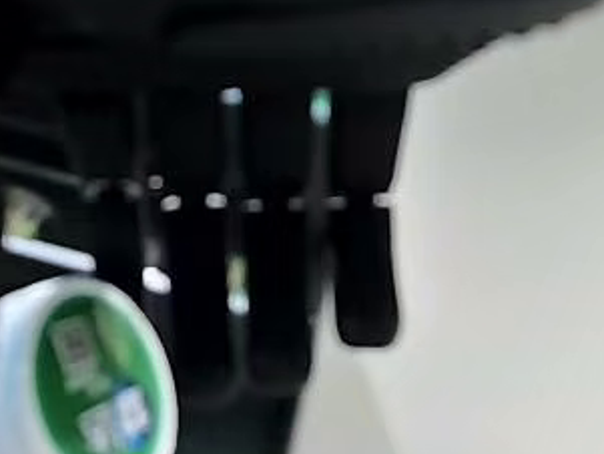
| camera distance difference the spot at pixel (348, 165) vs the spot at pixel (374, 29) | 0.056 m |
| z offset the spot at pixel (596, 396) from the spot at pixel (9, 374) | 0.795 m |
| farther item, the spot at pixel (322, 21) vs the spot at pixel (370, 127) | The spot at pixel (370, 127) |
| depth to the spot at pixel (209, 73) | 0.079 m |
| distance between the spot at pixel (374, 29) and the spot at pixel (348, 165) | 0.057 m |
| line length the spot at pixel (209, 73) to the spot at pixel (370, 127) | 0.042 m |
